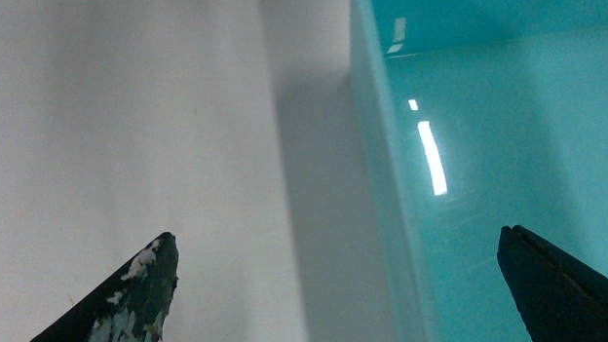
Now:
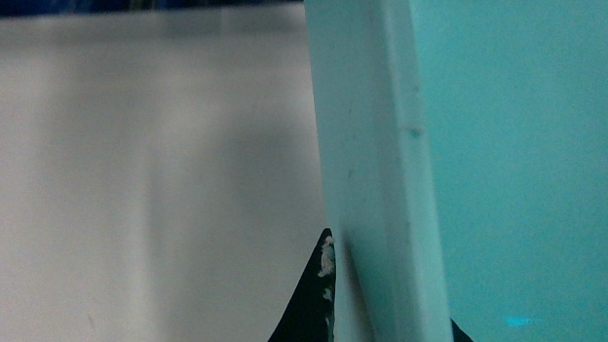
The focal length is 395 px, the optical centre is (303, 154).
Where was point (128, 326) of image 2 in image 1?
hidden
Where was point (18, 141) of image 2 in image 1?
out of view
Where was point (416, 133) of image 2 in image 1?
moved
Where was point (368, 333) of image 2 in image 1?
on the gripper
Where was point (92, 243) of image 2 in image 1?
[52, 225]
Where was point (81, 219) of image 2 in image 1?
[35, 197]
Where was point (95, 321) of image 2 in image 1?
hidden
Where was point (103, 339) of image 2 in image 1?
out of view
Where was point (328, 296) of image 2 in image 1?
on the gripper
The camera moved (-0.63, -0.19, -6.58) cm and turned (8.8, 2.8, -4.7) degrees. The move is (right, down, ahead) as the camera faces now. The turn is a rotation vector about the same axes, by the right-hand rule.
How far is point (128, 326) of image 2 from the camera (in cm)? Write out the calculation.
Same point in image 1: hidden, so can't triangulate
Depth ≈ 23.7 cm
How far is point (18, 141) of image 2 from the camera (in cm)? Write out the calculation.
Same point in image 1: out of view, so can't triangulate
Depth ≈ 28.0 cm
